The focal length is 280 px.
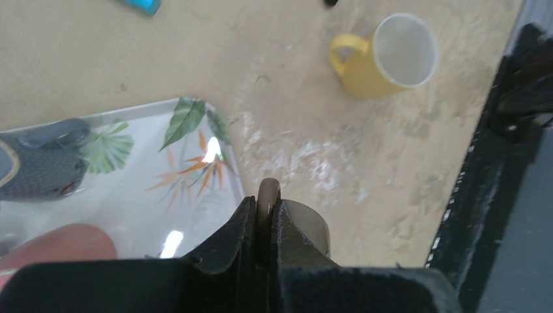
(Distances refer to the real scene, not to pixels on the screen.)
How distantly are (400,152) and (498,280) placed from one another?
0.872 feet

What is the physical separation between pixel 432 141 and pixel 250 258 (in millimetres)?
420

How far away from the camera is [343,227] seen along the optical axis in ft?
1.268

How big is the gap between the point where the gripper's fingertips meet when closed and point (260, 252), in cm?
3.3

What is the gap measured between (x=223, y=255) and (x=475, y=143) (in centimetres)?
49.4

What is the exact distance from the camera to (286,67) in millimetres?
373

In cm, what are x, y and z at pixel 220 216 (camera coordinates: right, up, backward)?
(-7.4, -7.0, -34.2)

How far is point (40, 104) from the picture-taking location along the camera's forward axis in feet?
0.998

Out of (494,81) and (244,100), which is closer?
(244,100)

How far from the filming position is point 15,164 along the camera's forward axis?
0.219 metres

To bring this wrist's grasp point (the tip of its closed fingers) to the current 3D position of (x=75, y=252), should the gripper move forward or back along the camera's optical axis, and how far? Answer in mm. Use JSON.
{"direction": "forward", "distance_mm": 102}

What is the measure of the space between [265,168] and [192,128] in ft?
0.336

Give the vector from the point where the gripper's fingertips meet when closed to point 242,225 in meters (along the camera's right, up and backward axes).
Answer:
(-0.006, 0.000, 0.047)

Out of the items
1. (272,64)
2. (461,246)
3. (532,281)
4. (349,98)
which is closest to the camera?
(272,64)

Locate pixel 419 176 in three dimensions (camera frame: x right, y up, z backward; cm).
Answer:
(20.8, -2.6, -41.9)

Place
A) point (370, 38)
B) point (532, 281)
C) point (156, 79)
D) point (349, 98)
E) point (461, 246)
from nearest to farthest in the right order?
point (370, 38) < point (156, 79) < point (349, 98) < point (461, 246) < point (532, 281)

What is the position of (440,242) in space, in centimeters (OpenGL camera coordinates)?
(24.2, -12.7, -42.1)

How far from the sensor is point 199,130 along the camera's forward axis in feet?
1.116

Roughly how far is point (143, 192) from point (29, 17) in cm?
22.5

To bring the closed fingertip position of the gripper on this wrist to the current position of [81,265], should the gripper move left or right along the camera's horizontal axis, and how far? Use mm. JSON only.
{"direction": "left", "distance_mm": 16}

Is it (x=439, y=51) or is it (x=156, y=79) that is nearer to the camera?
(x=156, y=79)

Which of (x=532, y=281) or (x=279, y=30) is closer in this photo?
(x=279, y=30)

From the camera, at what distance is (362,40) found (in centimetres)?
29.6

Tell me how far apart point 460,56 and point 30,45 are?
0.580m

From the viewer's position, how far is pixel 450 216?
0.427 meters

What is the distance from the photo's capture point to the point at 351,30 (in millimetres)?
397

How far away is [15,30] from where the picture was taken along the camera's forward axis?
0.301 meters
